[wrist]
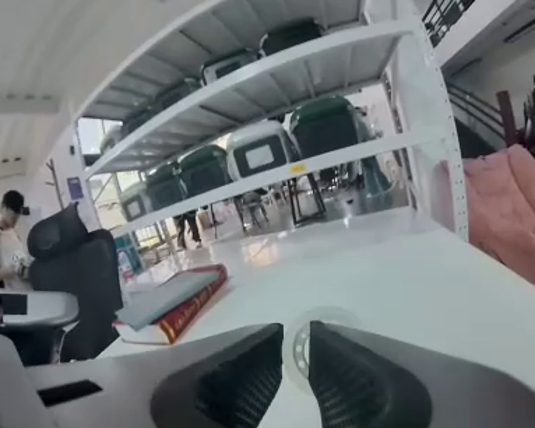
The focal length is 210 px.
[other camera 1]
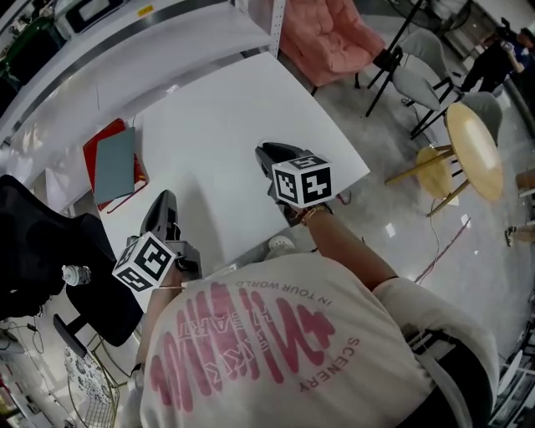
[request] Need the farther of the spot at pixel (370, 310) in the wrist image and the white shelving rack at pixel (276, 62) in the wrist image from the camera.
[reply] the white shelving rack at pixel (276, 62) in the wrist image
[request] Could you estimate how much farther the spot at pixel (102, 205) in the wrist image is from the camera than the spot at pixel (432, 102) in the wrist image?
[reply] 3498 millimeters
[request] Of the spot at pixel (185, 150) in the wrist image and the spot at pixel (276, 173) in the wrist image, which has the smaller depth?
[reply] the spot at pixel (276, 173) in the wrist image
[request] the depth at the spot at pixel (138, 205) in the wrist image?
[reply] 1388 millimeters
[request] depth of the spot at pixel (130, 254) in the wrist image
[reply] 3928 millimeters
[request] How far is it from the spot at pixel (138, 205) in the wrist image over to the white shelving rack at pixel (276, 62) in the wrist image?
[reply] 1246 millimeters
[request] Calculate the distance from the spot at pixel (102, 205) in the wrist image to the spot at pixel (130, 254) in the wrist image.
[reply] 1611 millimeters
